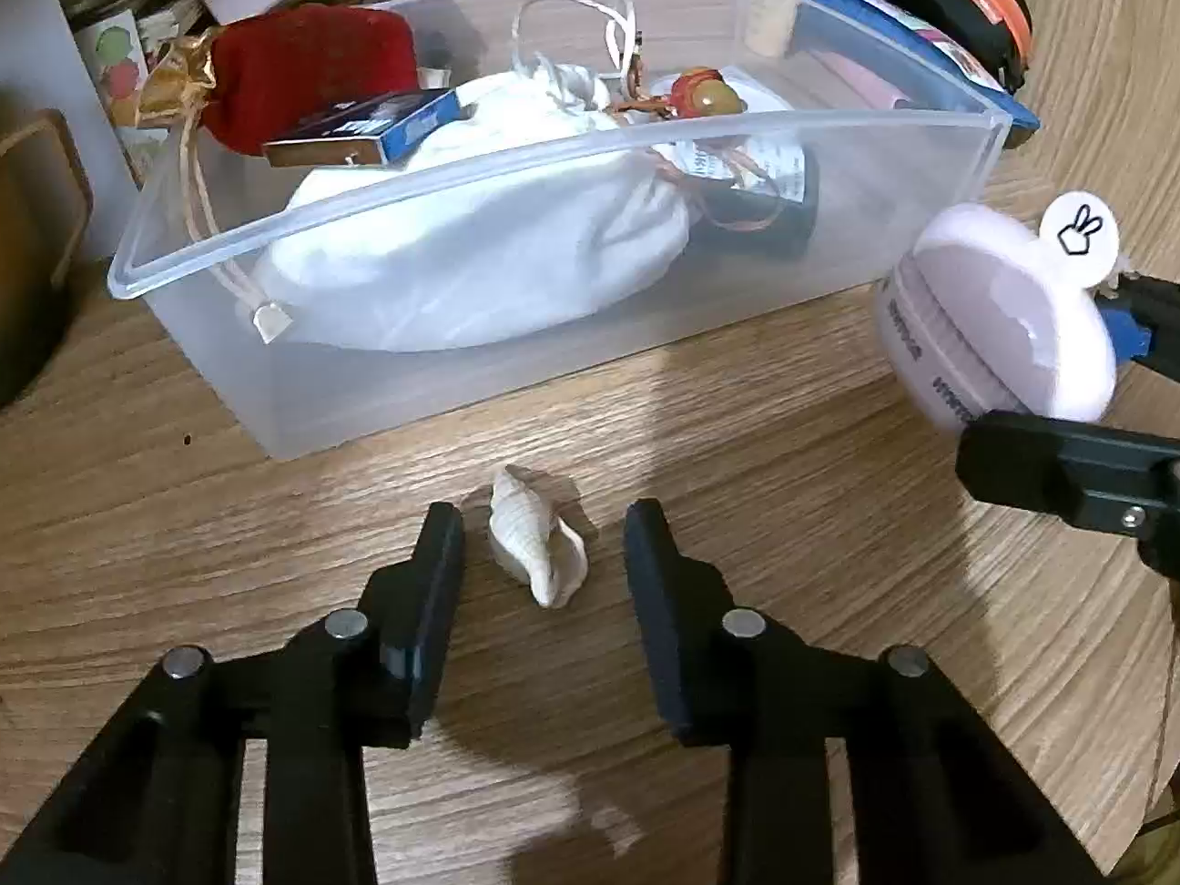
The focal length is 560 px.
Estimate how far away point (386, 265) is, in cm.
10.4
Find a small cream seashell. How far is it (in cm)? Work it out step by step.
Position in the image: (536, 547)
Endpoints: (497, 563), (559, 516)
Size in the image = √((559 - 497)² + (563 - 516)²) = 78 px
Actual size ≈ 1.7 cm
Depth = focal length · actual size / size in the image = 560 · 1.7 / 78 = 12.2 cm
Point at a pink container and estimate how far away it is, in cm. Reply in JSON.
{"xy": [994, 318], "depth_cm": 7.8}
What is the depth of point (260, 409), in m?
0.122
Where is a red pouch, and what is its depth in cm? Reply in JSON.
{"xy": [311, 72], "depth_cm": 13.3}
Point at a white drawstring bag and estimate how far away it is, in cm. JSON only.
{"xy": [475, 245], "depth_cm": 11.0}
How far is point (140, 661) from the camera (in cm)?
10.2
